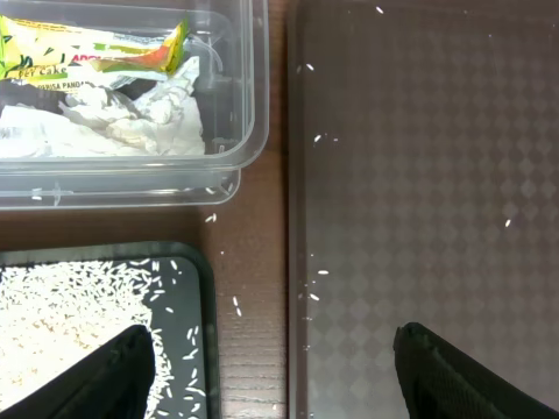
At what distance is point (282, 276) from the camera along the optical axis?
263 millimetres

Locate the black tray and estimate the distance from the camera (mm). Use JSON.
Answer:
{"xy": [195, 279], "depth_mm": 252}

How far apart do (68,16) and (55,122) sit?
0.102 metres

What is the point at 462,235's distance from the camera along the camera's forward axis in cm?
28.8

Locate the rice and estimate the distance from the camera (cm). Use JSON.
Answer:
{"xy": [37, 326], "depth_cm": 23.0}

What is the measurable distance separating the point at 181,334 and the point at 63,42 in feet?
0.671

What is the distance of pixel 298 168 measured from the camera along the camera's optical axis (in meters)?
0.274

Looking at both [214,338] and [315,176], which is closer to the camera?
[214,338]

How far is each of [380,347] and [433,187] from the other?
0.409ft

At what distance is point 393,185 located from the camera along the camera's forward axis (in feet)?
0.933

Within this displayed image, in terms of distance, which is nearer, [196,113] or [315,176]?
[196,113]

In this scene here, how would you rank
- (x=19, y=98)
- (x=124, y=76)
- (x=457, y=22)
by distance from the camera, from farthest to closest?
(x=457, y=22) → (x=19, y=98) → (x=124, y=76)

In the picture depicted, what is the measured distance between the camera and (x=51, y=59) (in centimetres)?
24.1

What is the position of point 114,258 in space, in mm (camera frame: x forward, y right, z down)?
(245, -108, 32)

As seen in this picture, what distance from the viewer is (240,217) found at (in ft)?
0.865

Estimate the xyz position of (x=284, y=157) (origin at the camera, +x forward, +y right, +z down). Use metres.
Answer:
(0.274, 0.004, -0.037)

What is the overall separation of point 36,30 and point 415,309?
0.316 meters

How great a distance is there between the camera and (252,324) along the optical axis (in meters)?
0.256

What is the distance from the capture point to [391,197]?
28.3 cm
